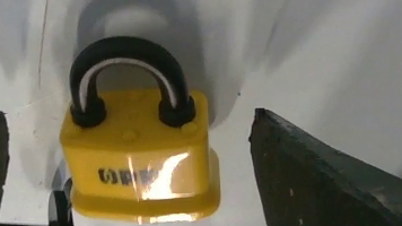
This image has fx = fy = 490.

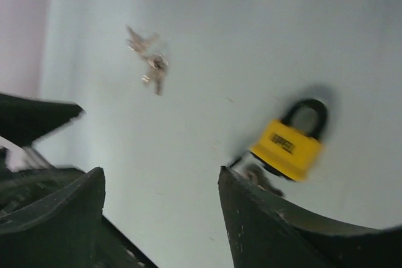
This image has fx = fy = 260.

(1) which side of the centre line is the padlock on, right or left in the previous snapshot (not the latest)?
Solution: Left.
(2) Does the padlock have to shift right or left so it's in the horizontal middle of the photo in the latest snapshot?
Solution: Left.
